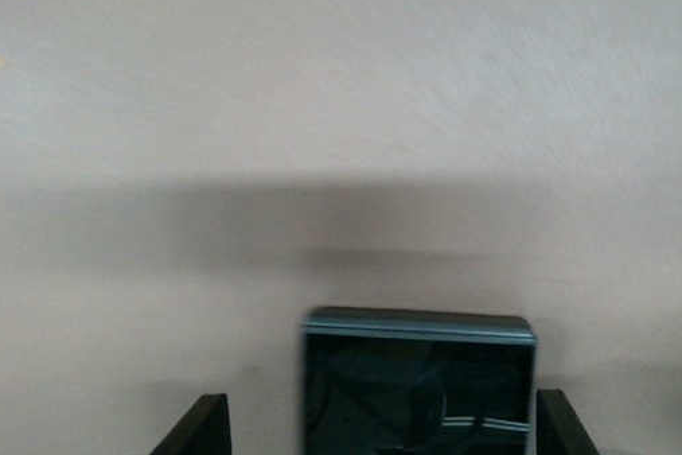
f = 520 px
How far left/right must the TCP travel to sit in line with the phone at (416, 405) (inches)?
0.4 in to the right
